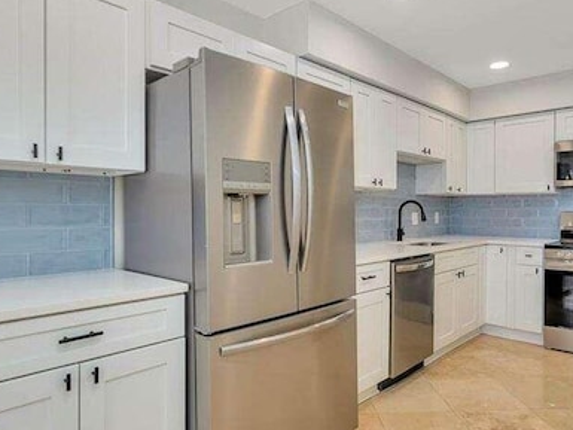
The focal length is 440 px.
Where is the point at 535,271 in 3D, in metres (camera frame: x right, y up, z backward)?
(2.27, -0.52, -3.83)

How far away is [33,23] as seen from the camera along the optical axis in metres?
1.73

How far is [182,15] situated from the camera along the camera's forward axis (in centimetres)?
219

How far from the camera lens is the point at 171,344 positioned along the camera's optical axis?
5.59 ft

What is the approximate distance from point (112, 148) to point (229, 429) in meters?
1.26

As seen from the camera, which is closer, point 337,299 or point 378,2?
point 337,299

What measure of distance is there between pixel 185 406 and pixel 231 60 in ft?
4.57

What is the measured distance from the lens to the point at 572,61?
3712 millimetres

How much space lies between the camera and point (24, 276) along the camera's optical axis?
1970 millimetres

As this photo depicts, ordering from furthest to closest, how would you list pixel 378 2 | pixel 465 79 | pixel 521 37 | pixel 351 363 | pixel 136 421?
pixel 465 79 → pixel 521 37 → pixel 378 2 → pixel 351 363 → pixel 136 421

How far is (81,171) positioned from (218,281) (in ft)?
2.84

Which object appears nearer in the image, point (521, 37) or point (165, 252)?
point (165, 252)

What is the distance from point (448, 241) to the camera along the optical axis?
4072mm

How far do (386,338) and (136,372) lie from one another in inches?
68.6

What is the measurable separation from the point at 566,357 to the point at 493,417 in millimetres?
1482

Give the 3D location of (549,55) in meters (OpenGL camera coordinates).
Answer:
(2.18, 1.31, -3.59)

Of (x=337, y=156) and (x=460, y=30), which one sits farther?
(x=460, y=30)

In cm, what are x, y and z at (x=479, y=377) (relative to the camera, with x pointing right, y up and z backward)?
(145, -122, -310)

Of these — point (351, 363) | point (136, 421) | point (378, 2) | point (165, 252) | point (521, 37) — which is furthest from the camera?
point (521, 37)

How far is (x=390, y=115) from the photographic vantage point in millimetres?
3527

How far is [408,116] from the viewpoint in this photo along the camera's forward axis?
147 inches

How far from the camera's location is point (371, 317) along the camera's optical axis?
8.84 feet

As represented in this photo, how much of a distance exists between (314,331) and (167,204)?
34.7 inches
